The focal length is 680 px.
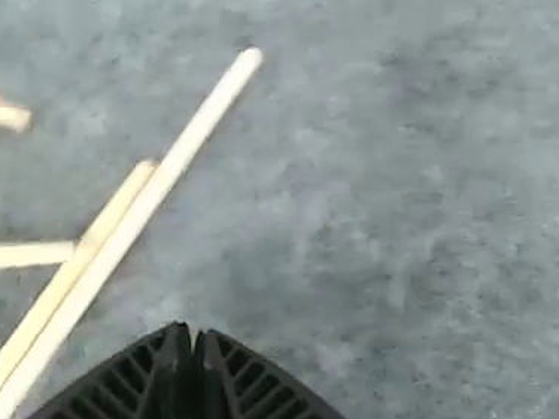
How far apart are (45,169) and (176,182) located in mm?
34

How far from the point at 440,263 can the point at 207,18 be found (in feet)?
0.29

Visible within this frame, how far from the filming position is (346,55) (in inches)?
7.36

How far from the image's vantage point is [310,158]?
17.8cm

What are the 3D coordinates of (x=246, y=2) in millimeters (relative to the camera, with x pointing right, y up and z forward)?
(-9, 57, 189)

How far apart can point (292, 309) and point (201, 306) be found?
2.3 cm

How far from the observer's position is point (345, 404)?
0.16 m

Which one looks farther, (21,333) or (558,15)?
(558,15)

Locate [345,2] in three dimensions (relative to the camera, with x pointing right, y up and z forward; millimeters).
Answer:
(18, 57, 191)

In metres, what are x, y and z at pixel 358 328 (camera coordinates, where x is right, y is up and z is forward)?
(0.019, -0.029, 0.168)

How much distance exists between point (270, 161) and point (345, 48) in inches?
1.51

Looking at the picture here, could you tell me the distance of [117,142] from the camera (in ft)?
0.57

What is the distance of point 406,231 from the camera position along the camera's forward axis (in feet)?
0.58

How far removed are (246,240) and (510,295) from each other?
0.220 ft

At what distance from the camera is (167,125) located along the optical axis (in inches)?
6.98

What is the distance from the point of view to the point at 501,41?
19.2 cm

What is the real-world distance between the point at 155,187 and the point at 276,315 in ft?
0.14

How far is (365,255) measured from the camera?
17.3 centimetres

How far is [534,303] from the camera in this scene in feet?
0.57
